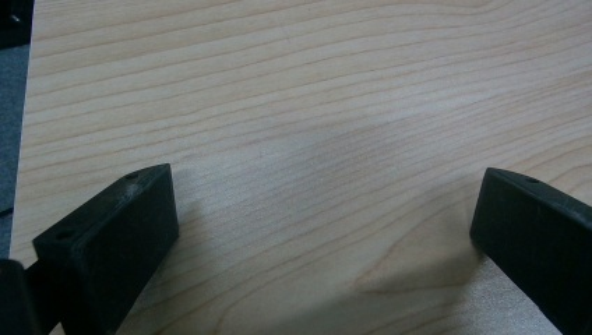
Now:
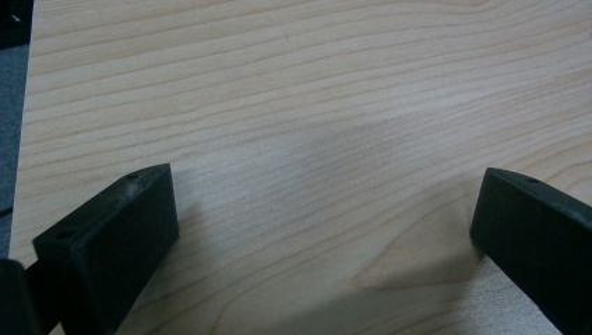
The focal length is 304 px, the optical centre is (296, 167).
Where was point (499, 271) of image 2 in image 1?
[500, 274]
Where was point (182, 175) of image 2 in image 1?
[183, 177]
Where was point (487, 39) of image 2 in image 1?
[489, 41]
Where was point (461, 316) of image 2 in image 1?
[463, 319]
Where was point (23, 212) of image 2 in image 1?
[23, 215]
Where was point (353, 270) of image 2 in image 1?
[355, 273]
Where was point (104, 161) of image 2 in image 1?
[104, 163]
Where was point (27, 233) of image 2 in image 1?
[27, 236]
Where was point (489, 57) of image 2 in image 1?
[491, 59]
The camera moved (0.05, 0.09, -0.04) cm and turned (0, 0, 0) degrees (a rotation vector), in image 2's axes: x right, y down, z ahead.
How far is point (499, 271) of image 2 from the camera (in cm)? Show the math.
In image 1: (500, 274)
Lens distortion: small
Without the rotation = (500, 274) rotated by (0, 0, 0) degrees = (500, 274)
Shift in y = 274 − 271 = 3 px, too small to triangulate
Depth by eye ≈ 9.8 cm
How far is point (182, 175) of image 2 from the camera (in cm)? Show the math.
In image 1: (183, 177)
Lens distortion: small
Without the rotation = (183, 177) rotated by (0, 0, 0) degrees = (183, 177)
Shift in y = 177 − 175 = 2 px, too small to triangulate
Depth by eye ≈ 11.3 cm
